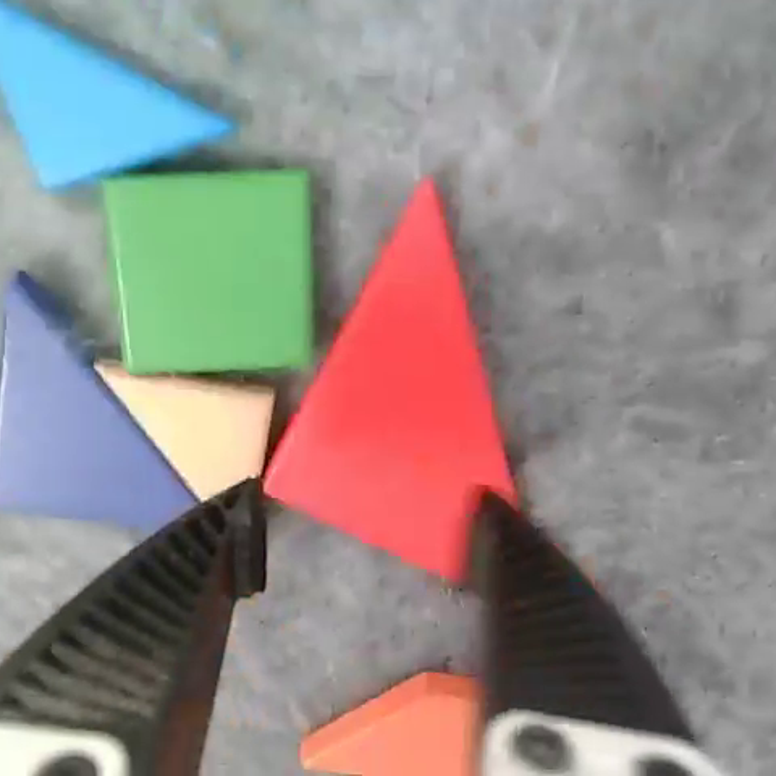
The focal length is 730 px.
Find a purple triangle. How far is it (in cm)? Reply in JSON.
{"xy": [50, 435], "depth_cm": 13.9}
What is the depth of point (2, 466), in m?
0.141
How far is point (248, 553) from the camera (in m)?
0.112
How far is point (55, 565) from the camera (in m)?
0.160
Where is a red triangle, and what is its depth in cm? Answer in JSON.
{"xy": [398, 406], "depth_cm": 13.5}
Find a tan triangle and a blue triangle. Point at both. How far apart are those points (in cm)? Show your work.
Tan triangle: pixel (198, 429), depth ≈ 14.0 cm
Blue triangle: pixel (83, 107), depth ≈ 11.9 cm
Offset in the image plane ≈ 5.6 cm
Depth offset = 14.0 - 11.9 = 2.1 cm
Distance = sqrt(offset in the image plane^2 + depth offset^2) = sqrt(5.6^2 + 2.1^2) = 6.0 cm
